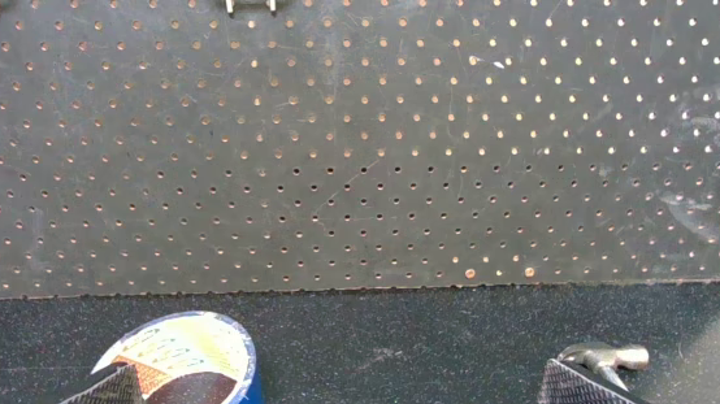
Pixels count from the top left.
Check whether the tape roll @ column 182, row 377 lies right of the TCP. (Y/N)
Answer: N
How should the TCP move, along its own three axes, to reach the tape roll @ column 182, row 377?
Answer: left: 11.0 cm, down: 14.5 cm and forward: 13.2 cm
